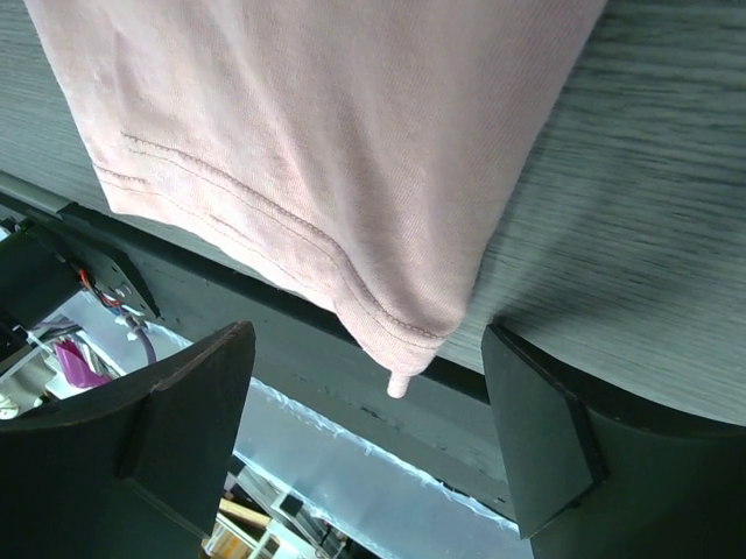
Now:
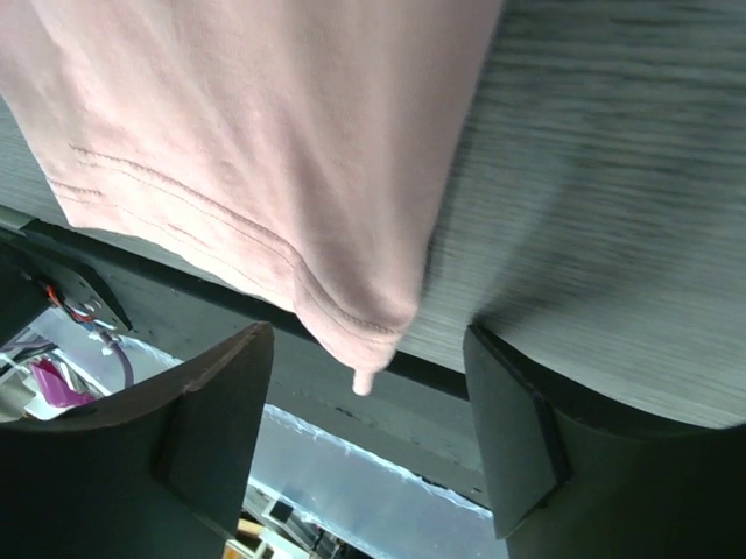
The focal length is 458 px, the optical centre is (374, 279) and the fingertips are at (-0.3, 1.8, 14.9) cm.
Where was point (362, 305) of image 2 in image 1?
[408, 309]
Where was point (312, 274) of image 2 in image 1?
[358, 274]
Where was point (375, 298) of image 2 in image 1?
[423, 302]
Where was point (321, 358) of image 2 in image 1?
[352, 357]
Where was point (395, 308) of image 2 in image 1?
[442, 313]
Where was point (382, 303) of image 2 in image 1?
[430, 307]
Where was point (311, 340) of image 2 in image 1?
[348, 340]
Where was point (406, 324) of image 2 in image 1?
[451, 330]
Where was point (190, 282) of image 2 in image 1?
[224, 273]
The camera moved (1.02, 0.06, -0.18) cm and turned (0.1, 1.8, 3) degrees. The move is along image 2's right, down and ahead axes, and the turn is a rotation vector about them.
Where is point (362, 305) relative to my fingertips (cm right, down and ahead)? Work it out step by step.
Same point in image 1: (408, 309)
Lens distortion: small
With the camera's turn undone = (408, 309) rotated by (-0.1, -1.8, -3) degrees = (395, 308)
Parallax in x = 395 - 362 = 33 px
Pixels from centre = 395 - 374 = 21 px
Depth = (focal length × move right - pixels from centre × move ahead) / parallax = (458 × 1.02 - 21 × (-0.18)) / 33 = (467.16 - (-3.78)) / 33 = 470.94 / 33 = 14.3 cm
Right of the camera = (x - centre x) × depth / focal length = (362 - 374) × 14.3 / 458 = -0.4 cm
Down from the camera = (y - centre y) × depth / focal length = (305 - 279) × 14.3 / 458 = 0.8 cm
Offset = (right, down, depth) - fingertips = (-0.4, 0.8, 14.3) - (-0.3, 1.8, 14.9) = (-0.1, -1.0, -0.6) cm
Between the fingers? maybe
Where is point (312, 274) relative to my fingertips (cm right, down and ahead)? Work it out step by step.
Same point in image 1: (358, 274)
Lens distortion: small
With the camera's turn undone = (358, 274) rotated by (-0.1, -1.8, -3) degrees = (343, 276)
Parallax in x = 343 - 312 = 31 px
Pixels from centre = 343 - 374 = -31 px
Depth = (focal length × move right - pixels from centre × move ahead) / parallax = (458 × 1.02 - (-31) × (-0.18)) / 31 = (467.16 - 5.58) / 31 = 461.58 / 31 = 14.9 cm
Right of the camera = (x - centre x) × depth / focal length = (312 - 374) × 14.9 / 458 = -2.0 cm
Down from the camera = (y - centre y) × depth / focal length = (274 - 279) × 14.9 / 458 = -0.2 cm
Offset = (right, down, depth) - fingertips = (-2.0, -0.2, 14.9) - (-0.3, 1.8, 14.9) = (-1.7, -2.0, 0.0) cm
Between the fingers? maybe
